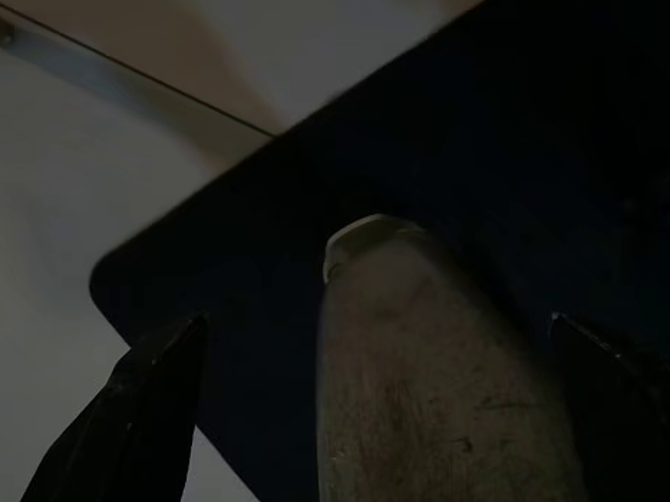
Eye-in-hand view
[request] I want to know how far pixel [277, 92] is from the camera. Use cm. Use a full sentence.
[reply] The distance from the camera to pixel [277, 92] comes out to 57.2 cm.
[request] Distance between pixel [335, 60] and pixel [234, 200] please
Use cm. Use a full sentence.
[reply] The actual distance between pixel [335, 60] and pixel [234, 200] is close to 17.7 cm.
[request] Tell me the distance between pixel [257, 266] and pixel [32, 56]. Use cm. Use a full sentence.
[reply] Measured in 3D, the distance from pixel [257, 266] to pixel [32, 56] is 30.6 cm.
